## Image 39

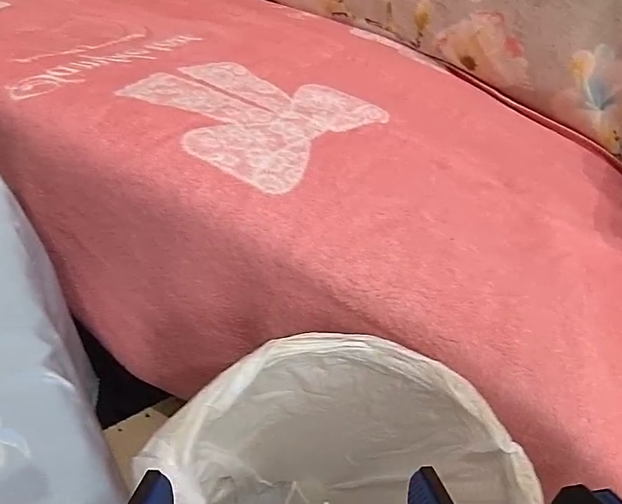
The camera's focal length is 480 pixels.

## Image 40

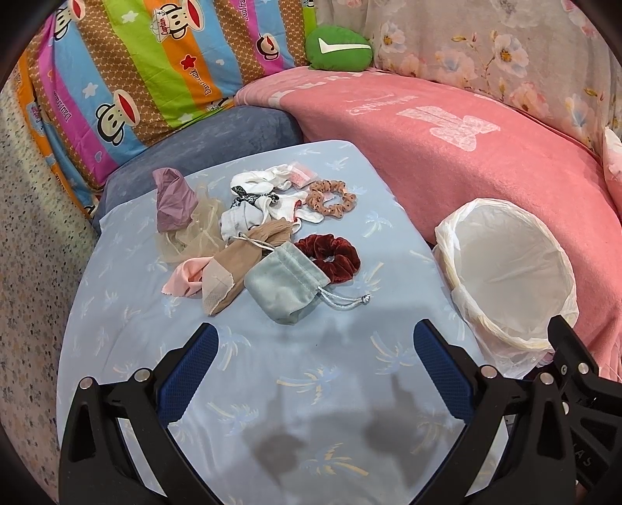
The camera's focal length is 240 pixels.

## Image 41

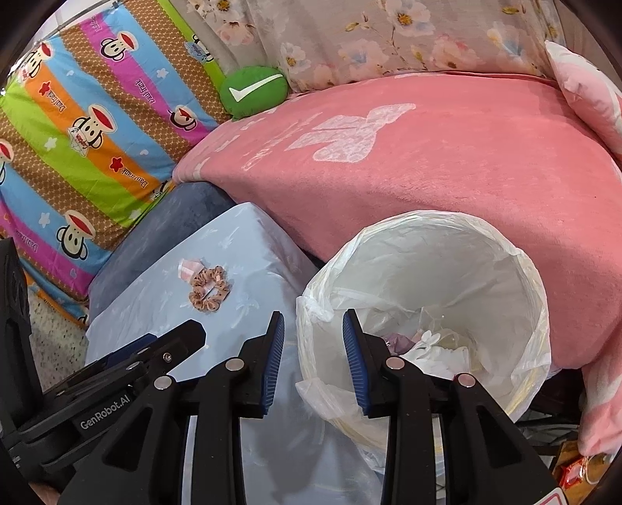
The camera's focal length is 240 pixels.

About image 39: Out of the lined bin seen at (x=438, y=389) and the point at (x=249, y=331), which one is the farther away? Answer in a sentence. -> Comparing the point at (x=249, y=331) and the lined bin seen at (x=438, y=389), the more distant object is the point at (x=249, y=331).
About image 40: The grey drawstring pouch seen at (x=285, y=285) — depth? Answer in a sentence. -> The distance from the camera to the grey drawstring pouch seen at (x=285, y=285) comes out to 24.6 cm.
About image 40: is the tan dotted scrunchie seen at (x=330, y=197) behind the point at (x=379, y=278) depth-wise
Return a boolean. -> True
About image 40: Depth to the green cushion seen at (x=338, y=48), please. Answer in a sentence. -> The distance between the lens and the green cushion seen at (x=338, y=48) is 86.9 cm.
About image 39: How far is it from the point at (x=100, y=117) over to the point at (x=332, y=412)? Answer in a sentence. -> Between the point at (x=100, y=117) and the point at (x=332, y=412), the distance is 32.1 cm.
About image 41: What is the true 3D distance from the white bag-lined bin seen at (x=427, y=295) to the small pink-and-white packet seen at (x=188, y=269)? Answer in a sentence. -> As the crow flies, the white bag-lined bin seen at (x=427, y=295) to the small pink-and-white packet seen at (x=188, y=269) is 39.0 cm.
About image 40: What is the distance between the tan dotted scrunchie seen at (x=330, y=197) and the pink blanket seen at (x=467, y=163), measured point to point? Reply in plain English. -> Straight-line distance, the tan dotted scrunchie seen at (x=330, y=197) to the pink blanket seen at (x=467, y=163): 26.4 cm.
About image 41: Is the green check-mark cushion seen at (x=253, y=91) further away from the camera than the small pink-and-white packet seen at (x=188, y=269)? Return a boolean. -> True
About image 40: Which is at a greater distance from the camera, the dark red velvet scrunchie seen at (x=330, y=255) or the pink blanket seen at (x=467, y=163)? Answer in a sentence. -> Of the dark red velvet scrunchie seen at (x=330, y=255) and the pink blanket seen at (x=467, y=163), the one with the larger depth is the pink blanket.
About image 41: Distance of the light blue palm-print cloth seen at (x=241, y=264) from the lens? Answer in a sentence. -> From where the picture was taken, the light blue palm-print cloth seen at (x=241, y=264) is about 35.8 cm away.
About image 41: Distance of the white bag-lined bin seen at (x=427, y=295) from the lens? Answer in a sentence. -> The depth of the white bag-lined bin seen at (x=427, y=295) is 34.3 cm.
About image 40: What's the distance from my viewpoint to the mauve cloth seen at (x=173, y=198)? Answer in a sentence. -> The mauve cloth seen at (x=173, y=198) sits 27.5 cm from the camera.
